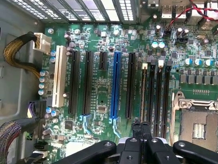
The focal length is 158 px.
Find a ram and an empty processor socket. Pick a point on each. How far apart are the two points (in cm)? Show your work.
Ram: pixel (143, 94), depth ≈ 21.5 cm
Empty processor socket: pixel (200, 125), depth ≈ 21.0 cm
Offset across the image ≈ 8.6 cm
Depth offset = 21.5 - 21.0 = 0.5 cm
Total distance = √(offset across the image² + depth offset²) = √(8.6² + 0.5²) = 8.6 cm
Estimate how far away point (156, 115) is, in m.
0.213
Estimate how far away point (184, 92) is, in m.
0.215
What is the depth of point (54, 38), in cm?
23.6
